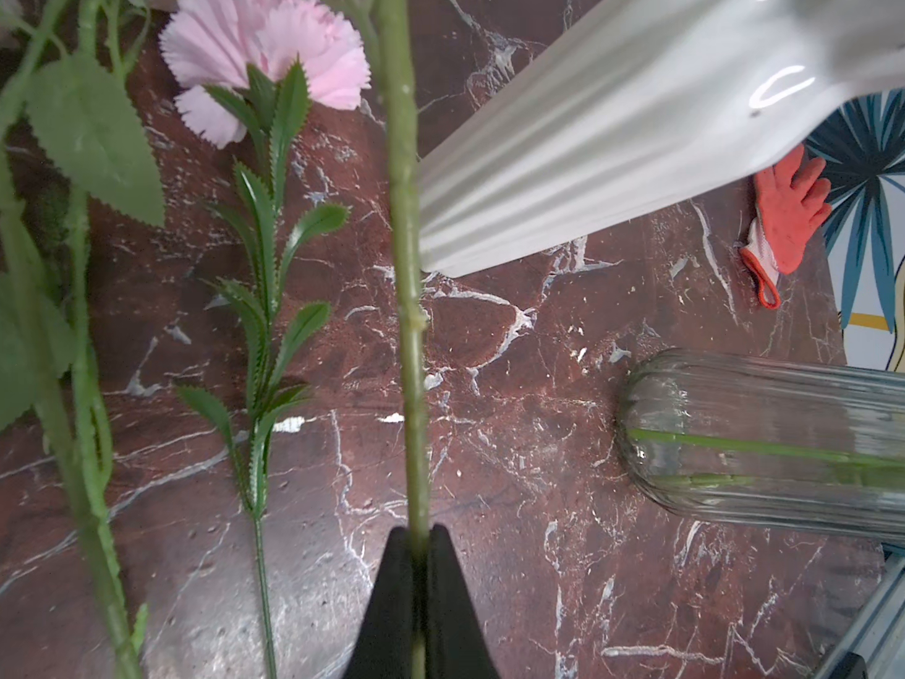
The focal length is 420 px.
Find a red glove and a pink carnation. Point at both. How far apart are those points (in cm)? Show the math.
Red glove: pixel (792, 190), depth ≈ 47.5 cm
Pink carnation: pixel (240, 23), depth ≈ 14.0 cm
Gap in the image plane ≈ 49.1 cm
Depth gap = 47.5 - 14.0 = 33.5 cm
Total distance = √(gap in the image plane² + depth gap²) = √(49.1² + 33.5²) = 59.4 cm
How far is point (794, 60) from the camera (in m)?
0.086
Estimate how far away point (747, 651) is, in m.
0.335
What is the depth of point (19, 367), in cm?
12.6
